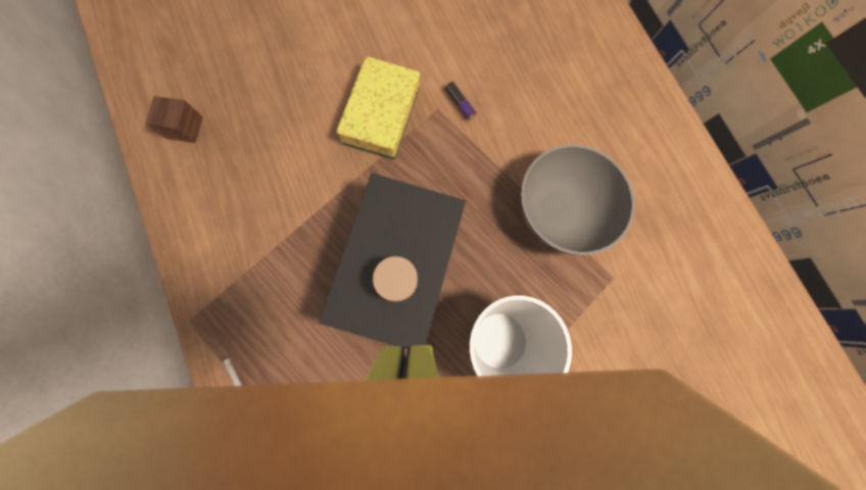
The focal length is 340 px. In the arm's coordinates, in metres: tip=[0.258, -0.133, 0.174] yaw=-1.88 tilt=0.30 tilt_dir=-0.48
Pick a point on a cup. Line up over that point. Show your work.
Cup: at (520, 339)
Spot straight below the gripper: (411, 337)
Offset right in the picture ≈ 0.119 m
Offset up in the picture ≈ -0.010 m
Picture right, in the arm's axes = (cos(yaw), sin(yaw)) = (cos(-1.88), sin(-1.88)) = (-0.304, -0.953)
Picture up, in the arm's axes = (-sin(yaw), cos(yaw)) = (0.953, -0.304)
Move = offset right * picture right + offset up * picture up = 0.119 * (-0.304, -0.953) + (-0.010) * (0.953, -0.304) = (-0.046, -0.110) m
New position = tip + move = (0.258, -0.133) + (-0.046, -0.110) = (0.212, -0.243) m
Length of the move = sqrt((-0.046)^2 + (-0.110)^2) = 0.119 m
Lined up to begin with (within 0.02 m)? 0.119 >= 0.02, so no
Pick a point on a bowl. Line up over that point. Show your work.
Bowl: at (577, 200)
Spot straight below the gripper: (411, 337)
Offset right in the picture ≈ 0.202 m
Offset up in the picture ≈ 0.147 m
Picture right, in the arm's axes = (cos(yaw), sin(yaw)) = (cos(-1.88), sin(-1.88)) = (-0.304, -0.953)
Picture up, in the arm's axes = (-sin(yaw), cos(yaw)) = (0.953, -0.304)
Move = offset right * picture right + offset up * picture up = 0.202 * (-0.304, -0.953) + 0.147 * (0.953, -0.304) = (0.079, -0.237) m
New position = tip + move = (0.258, -0.133) + (0.079, -0.237) = (0.337, -0.370) m
Length of the move = sqrt(0.079^2 + (-0.237)^2) = 0.250 m
Lined up to begin with (within 0.02 m)? 0.250 >= 0.02, so no
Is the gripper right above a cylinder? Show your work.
Cylinder: at (395, 279)
Spot straight below the gripper: (411, 337)
Offset right in the picture ≈ -0.012 m
Offset up in the picture ≈ 0.052 m
Picture right, in the arm's axes = (cos(yaw), sin(yaw)) = (cos(-1.88), sin(-1.88)) = (-0.304, -0.953)
Picture up, in the arm's axes = (-sin(yaw), cos(yaw)) = (0.953, -0.304)
Move = offset right * picture right + offset up * picture up = -0.012 * (-0.304, -0.953) + 0.052 * (0.953, -0.304) = (0.053, -0.004) m
New position = tip + move = (0.258, -0.133) + (0.053, -0.004) = (0.311, -0.137) m
Length of the move = sqrt(0.053^2 + (-0.004)^2) = 0.053 m
Lined up (within 0.02 m)? 0.053 >= 0.02, so no
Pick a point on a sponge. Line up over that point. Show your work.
Sponge: at (379, 107)
Spot straight below the gripper: (411, 337)
Offset right in the picture ≈ -0.031 m
Offset up in the picture ≈ 0.254 m
Picture right, in the arm's axes = (cos(yaw), sin(yaw)) = (cos(-1.88), sin(-1.88)) = (-0.304, -0.953)
Picture up, in the arm's axes = (-sin(yaw), cos(yaw)) = (0.953, -0.304)
Move = offset right * picture right + offset up * picture up = -0.031 * (-0.304, -0.953) + 0.254 * (0.953, -0.304) = (0.251, -0.048) m
New position = tip + move = (0.258, -0.133) + (0.251, -0.048) = (0.509, -0.181) m
Length of the move = sqrt(0.251^2 + (-0.048)^2) = 0.256 m
Lined up to begin with (within 0.02 m)? 0.256 >= 0.02, so no
